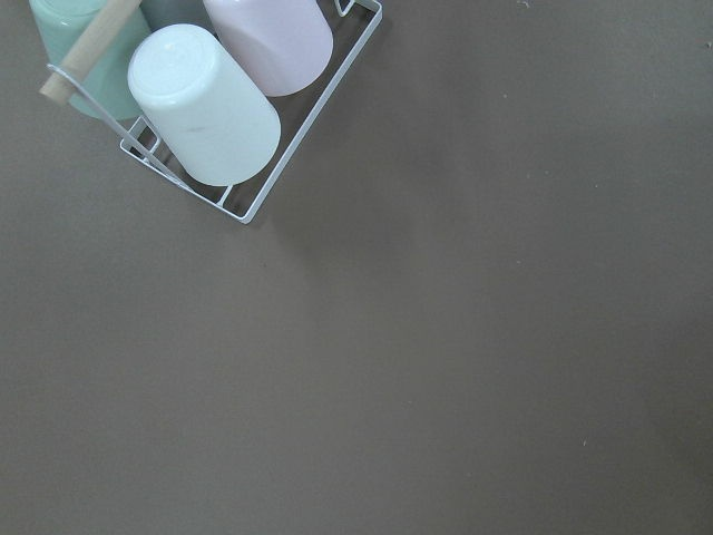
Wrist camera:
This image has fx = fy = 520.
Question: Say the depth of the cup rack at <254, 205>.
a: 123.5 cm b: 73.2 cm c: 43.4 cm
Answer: c

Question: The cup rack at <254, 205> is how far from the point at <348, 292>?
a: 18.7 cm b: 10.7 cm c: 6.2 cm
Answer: b

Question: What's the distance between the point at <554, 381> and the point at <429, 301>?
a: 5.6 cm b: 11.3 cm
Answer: b

